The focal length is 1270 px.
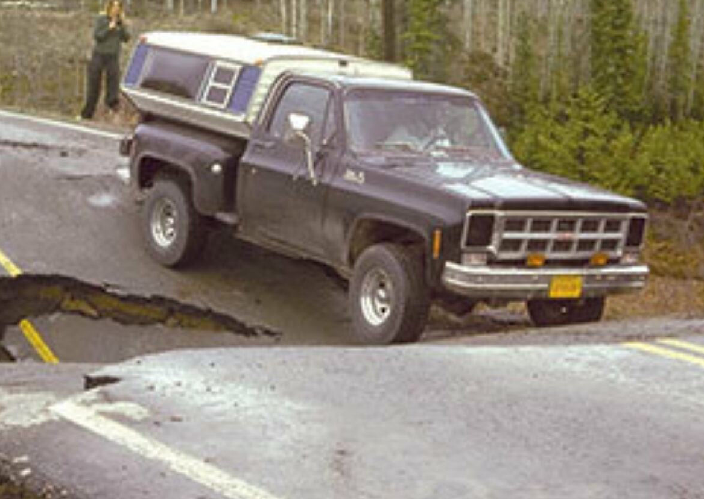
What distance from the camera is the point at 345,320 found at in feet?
37.6

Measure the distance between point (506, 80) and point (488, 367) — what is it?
197 ft

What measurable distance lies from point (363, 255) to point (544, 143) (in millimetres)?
30686

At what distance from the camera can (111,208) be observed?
1331 cm

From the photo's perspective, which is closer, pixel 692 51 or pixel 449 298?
pixel 449 298

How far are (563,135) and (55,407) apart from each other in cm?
3536

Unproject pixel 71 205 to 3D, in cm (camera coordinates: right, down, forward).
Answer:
(-292, -46, 1322)

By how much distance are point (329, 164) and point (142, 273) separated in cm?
234

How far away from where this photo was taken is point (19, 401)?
6.63m

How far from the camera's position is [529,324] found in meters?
11.3

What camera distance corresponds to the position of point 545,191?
9.79m

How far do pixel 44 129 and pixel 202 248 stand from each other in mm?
6625

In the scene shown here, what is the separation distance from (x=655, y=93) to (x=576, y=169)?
38531 millimetres

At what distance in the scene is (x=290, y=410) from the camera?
6637 millimetres

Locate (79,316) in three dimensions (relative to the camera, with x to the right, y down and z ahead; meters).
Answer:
(-2.31, 0.57, 10.78)

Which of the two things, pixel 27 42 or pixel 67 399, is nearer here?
pixel 67 399

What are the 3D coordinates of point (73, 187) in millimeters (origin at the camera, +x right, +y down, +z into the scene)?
(-3017, -676, 13770)

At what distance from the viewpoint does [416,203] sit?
9.49 meters

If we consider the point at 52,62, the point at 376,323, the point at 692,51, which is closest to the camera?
the point at 376,323

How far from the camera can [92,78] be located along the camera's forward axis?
2045cm

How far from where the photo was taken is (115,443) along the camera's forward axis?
583 centimetres

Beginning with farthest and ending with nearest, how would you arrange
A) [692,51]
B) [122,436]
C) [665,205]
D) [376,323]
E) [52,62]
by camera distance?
1. [692,51]
2. [52,62]
3. [665,205]
4. [376,323]
5. [122,436]

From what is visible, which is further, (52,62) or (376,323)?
(52,62)
